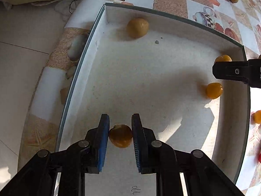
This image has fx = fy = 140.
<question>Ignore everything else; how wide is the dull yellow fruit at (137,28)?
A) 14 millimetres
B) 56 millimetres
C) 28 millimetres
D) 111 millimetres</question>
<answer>C</answer>
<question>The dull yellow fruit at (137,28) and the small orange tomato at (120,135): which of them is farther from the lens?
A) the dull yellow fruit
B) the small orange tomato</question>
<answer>A</answer>
